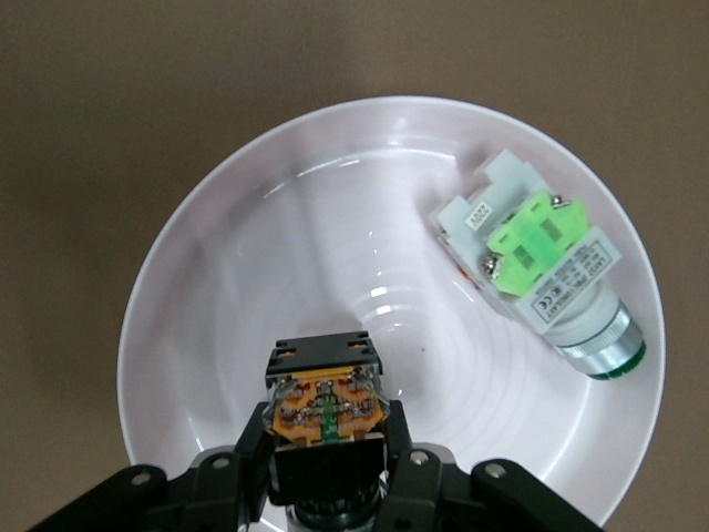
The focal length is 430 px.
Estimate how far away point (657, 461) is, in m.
0.180
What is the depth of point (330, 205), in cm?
14.7
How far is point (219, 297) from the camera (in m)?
0.146
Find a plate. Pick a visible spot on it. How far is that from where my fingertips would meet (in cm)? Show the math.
Where the fingertips would meet: at (328, 423), depth ≈ 16.4 cm
Plate: at (304, 237), depth ≈ 14.8 cm
Forward = object depth - fingertip depth = 14.8 - 16.4 = -1.6 cm
Right of the fingertips ≈ -0.7 cm
Down from the fingertips ≈ -7.0 cm
Distance = √(forward² + right² + down²) = √((-1.6)² + (-0.7)² + (-7.0)²) = 7.2 cm
